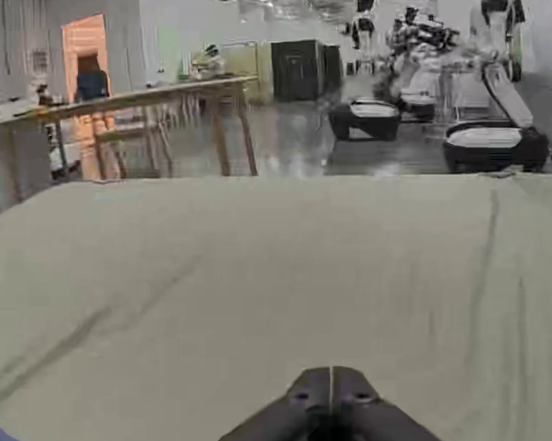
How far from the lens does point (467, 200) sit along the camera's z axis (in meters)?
0.816

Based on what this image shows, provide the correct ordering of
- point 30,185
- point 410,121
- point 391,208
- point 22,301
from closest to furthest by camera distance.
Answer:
point 22,301
point 391,208
point 30,185
point 410,121

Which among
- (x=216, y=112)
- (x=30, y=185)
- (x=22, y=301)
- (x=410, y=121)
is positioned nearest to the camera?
(x=22, y=301)

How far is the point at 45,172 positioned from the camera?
2.745 metres

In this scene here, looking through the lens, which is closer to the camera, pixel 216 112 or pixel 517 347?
pixel 517 347

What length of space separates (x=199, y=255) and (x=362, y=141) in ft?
10.947

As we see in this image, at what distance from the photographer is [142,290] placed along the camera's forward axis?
23.41 inches

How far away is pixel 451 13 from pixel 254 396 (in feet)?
19.497

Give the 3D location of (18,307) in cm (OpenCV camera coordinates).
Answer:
(-43.8, 14.6, 56.5)

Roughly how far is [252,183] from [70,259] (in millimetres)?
546

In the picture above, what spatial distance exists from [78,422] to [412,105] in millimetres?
4721

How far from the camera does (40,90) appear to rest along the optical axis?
11.978ft

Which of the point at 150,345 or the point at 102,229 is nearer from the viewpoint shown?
the point at 150,345

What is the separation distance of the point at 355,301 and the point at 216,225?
400 mm

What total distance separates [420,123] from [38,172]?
4.075m

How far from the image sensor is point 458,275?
0.534 meters

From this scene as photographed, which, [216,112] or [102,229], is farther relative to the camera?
[216,112]

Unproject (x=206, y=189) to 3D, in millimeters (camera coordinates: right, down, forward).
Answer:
(-198, -88, 1100)

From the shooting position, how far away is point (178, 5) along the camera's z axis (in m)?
7.255

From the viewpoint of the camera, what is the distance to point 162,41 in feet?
22.995

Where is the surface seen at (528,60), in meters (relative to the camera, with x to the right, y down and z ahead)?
(2.275, -1.472, 2.850)

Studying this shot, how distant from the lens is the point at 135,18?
627.7 cm

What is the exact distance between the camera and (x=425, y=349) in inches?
15.79
